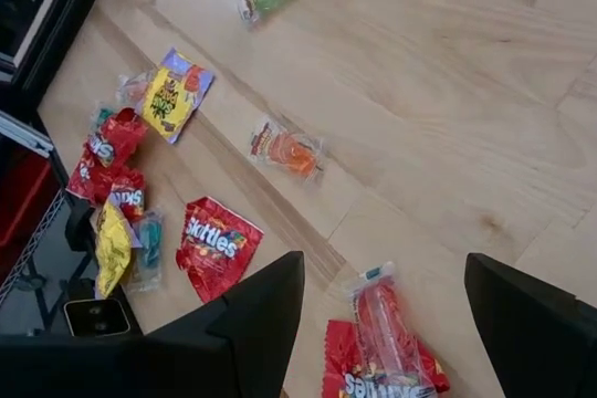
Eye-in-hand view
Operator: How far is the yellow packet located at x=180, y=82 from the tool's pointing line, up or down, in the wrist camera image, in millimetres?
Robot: Go 42 mm up.
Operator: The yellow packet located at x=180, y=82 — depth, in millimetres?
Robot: Estimated at 352 mm.
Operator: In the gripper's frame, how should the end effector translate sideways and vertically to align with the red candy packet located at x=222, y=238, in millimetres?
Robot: Move 111 mm left and 68 mm down.
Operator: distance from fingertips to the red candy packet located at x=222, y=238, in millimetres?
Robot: Roughly 201 mm.
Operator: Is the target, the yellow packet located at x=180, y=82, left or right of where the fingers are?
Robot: Left, I think.
